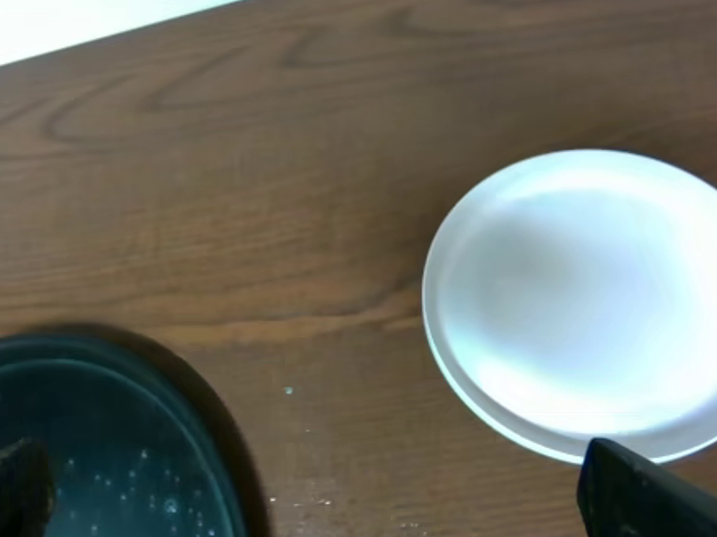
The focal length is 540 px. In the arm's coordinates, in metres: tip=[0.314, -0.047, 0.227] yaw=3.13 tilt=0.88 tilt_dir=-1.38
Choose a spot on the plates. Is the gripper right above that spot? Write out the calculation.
Plates: at (609, 300)
Spot straight below the gripper: (407, 518)
Offset right in the image ≈ 0.128 m
Offset up in the image ≈ 0.120 m
Image right, in the arm's axes = (cos(yaw), sin(yaw)) = (cos(3.13), sin(3.13)) = (-1.000, 0.012)
Image up, in the arm's axes = (-sin(yaw), cos(yaw)) = (-0.012, -1.000)
Move = offset right × image right + offset up × image up = 0.128 × (-1.000, 0.012) + 0.120 × (-0.012, -1.000) = (-0.129, -0.118) m
New position = tip + move = (0.314, -0.047) + (-0.129, -0.118) = (0.185, -0.165) m
Distance to move = √((-0.129)² + (-0.118)²) = 0.175 m
Lined up (within 0.02 m)? 0.175 ≥ 0.02, so no
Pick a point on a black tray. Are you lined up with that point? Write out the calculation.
Black tray: at (81, 351)
Spot straight below the gripper: (407, 518)
Offset right in the image ≈ -0.220 m
Offset up in the image ≈ 0.108 m
Image right, in the arm's axes = (cos(yaw), sin(yaw)) = (cos(3.13), sin(3.13)) = (-1.000, 0.012)
Image up, in the arm's axes = (-sin(yaw), cos(yaw)) = (-0.012, -1.000)
Move = offset right × image right + offset up × image up = -0.220 × (-1.000, 0.012) + 0.108 × (-0.012, -1.000) = (0.219, -0.111) m
New position = tip + move = (0.314, -0.047) + (0.219, -0.111) = (0.533, -0.158) m
Distance to move = √(0.219² + (-0.111)²) = 0.246 m
Lined up (within 0.02 m)? 0.246 ≥ 0.02, so no
